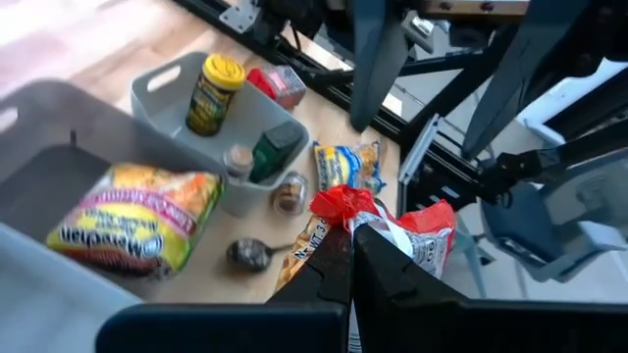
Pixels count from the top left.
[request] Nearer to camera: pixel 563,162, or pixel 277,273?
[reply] pixel 277,273
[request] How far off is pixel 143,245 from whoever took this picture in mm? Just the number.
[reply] 257
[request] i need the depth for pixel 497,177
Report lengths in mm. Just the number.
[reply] 711
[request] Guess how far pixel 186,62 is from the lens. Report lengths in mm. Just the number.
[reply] 406
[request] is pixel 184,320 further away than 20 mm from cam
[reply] Yes
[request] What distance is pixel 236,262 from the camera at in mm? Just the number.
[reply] 344
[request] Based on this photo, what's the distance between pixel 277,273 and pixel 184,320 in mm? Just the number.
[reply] 365
